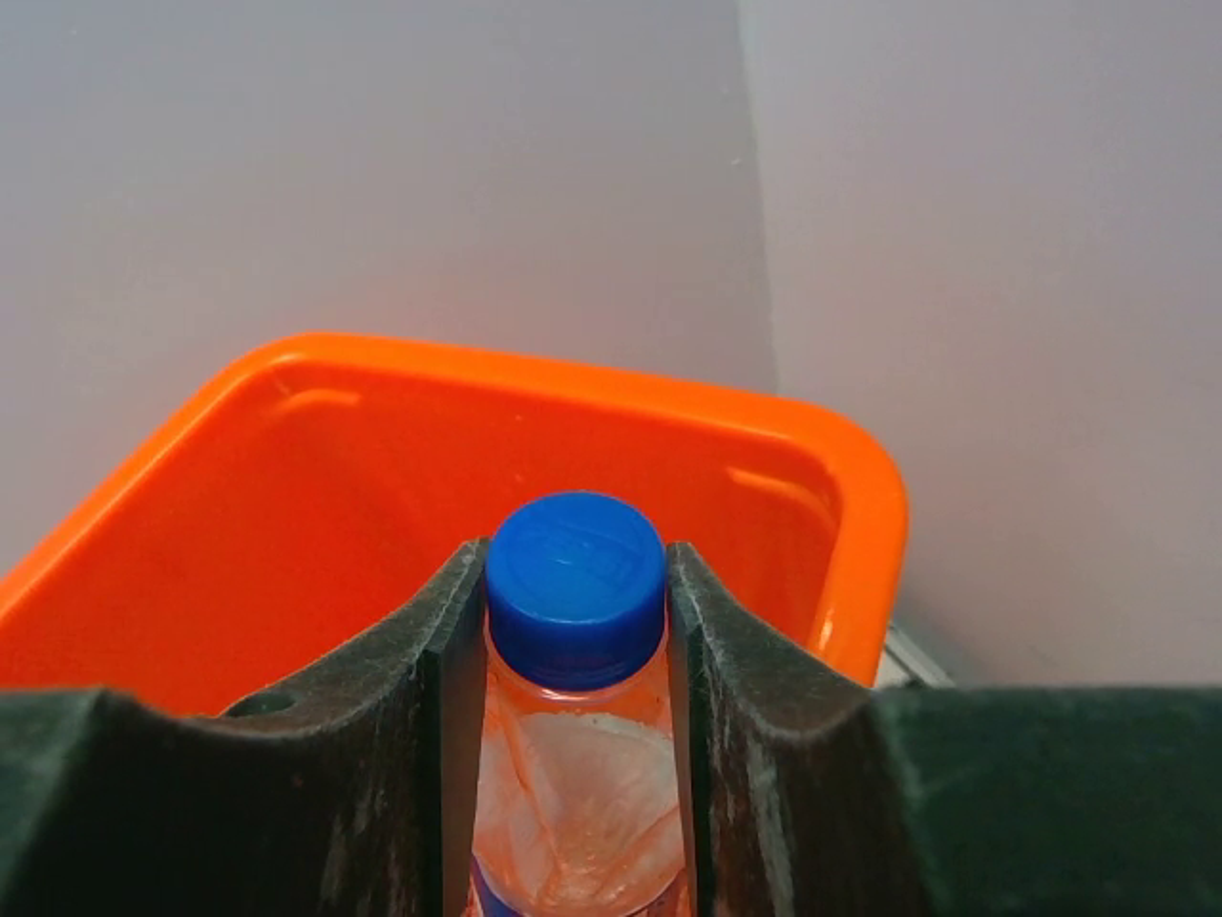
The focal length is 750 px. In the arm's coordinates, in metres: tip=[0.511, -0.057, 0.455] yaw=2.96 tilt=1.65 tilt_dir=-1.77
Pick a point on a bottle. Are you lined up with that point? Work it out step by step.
Bottle: at (579, 831)
Going straight down, the gripper lands at: (587, 562)
Offset right in the picture ~ -0.012 m
Offset up in the picture ~ -0.037 m
Picture right, in the arm's axes = (cos(yaw), sin(yaw)) = (cos(2.96), sin(2.96)) = (-0.984, 0.181)
Picture up, in the arm's axes = (-sin(yaw), cos(yaw)) = (-0.181, -0.984)
Move = offset right * picture right + offset up * picture up = -0.012 * (-0.984, 0.181) + (-0.037) * (-0.181, -0.984) = (0.019, 0.034) m
New position = tip + move = (0.511, -0.057) + (0.019, 0.034) = (0.530, -0.023) m
Distance to move = sqrt(0.019**2 + 0.034**2) = 0.039 m
Lined up (within 0.02 m)? 0.039 >= 0.02, so no
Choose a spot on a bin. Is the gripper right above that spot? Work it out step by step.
Bin: at (291, 507)
Going straight down, the gripper lands at: (587, 562)
Offset right in the picture ~ -0.177 m
Offset up in the picture ~ 0.141 m
Picture right, in the arm's axes = (cos(yaw), sin(yaw)) = (cos(2.96), sin(2.96)) = (-0.984, 0.181)
Picture up, in the arm's axes = (-sin(yaw), cos(yaw)) = (-0.181, -0.984)
Move = offset right * picture right + offset up * picture up = -0.177 * (-0.984, 0.181) + 0.141 * (-0.181, -0.984) = (0.149, -0.171) m
New position = tip + move = (0.511, -0.057) + (0.149, -0.171) = (0.660, -0.228) m
Distance to move = sqrt(0.149**2 + (-0.171)**2) = 0.227 m
Lined up (within 0.02 m)? 0.227 >= 0.02, so no
